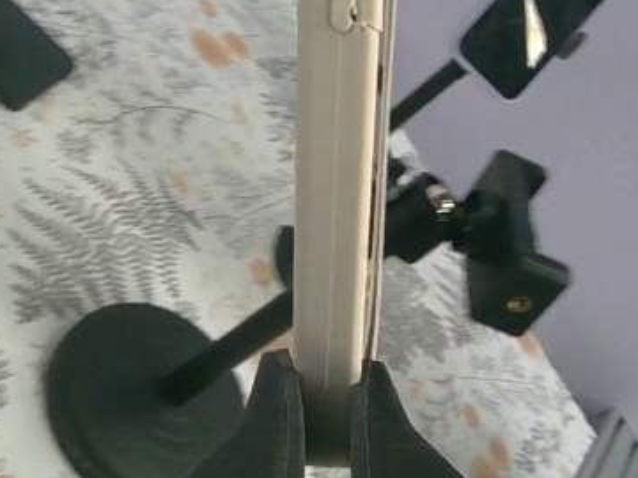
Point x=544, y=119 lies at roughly 81.6cm from the camera.
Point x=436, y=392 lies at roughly 59.2cm from the camera.
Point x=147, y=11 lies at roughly 59.0cm from the camera.
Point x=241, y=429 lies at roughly 10.3cm from the camera.
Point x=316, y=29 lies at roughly 10.9cm from the camera.
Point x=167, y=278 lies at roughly 45.1cm from the camera.
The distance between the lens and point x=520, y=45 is 56.4cm.
